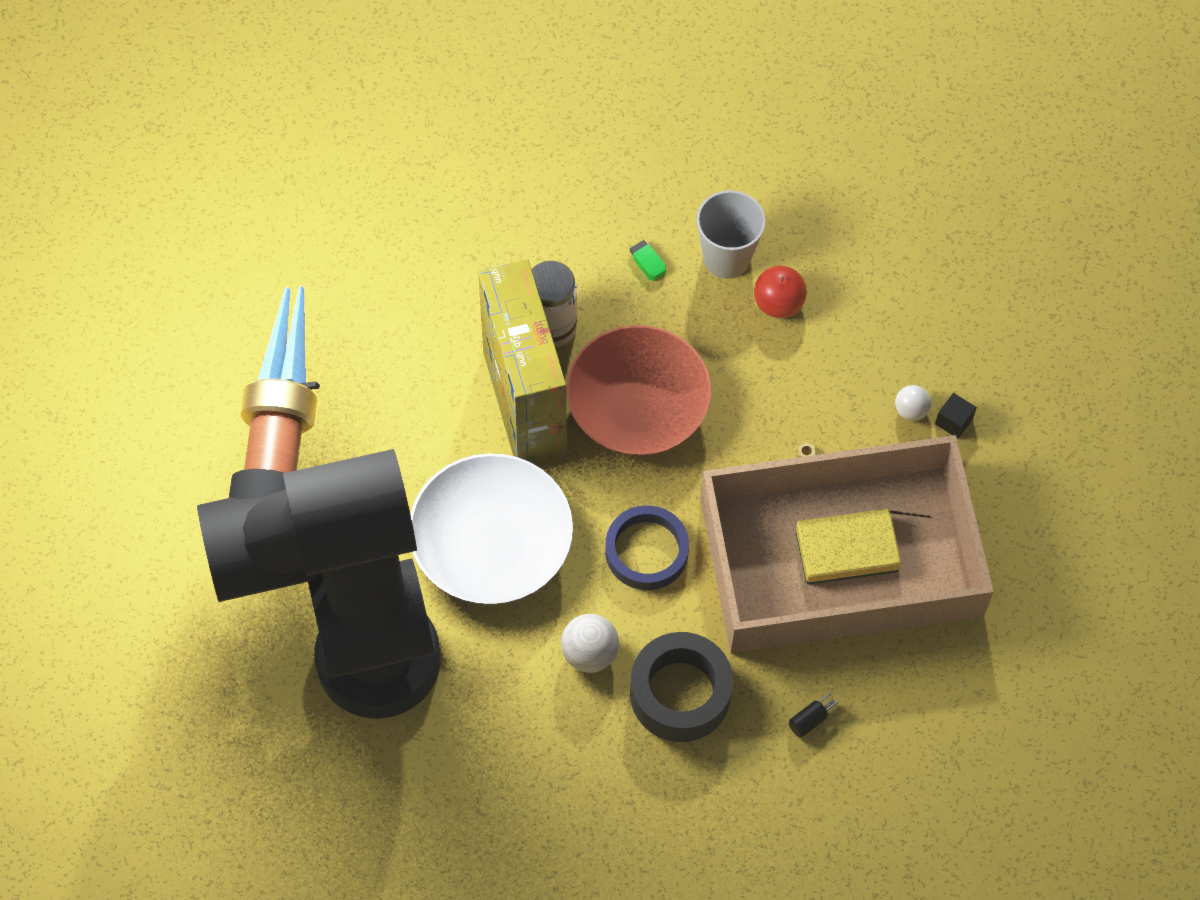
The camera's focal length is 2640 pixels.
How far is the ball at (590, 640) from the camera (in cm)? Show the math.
True span ≈ 6.6 cm
Edge pixels: (590, 614), (590, 672)
Span in the image = 672 − 614 = 58 px
Distance from the camera = focal length × true span / span in the image = 2640 × 6.6 / 58 = 300.4 cm
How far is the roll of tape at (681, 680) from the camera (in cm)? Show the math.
True span ≈ 12.4 cm
Edge pixels: (681, 632), (681, 741)
Span in the image = 741 − 632 = 109 px
Distance from the camera = focal length × true span / span in the image = 2640 × 12.4 / 109 = 300.3 cm
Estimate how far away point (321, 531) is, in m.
2.69
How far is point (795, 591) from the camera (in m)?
3.08
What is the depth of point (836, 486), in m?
3.13
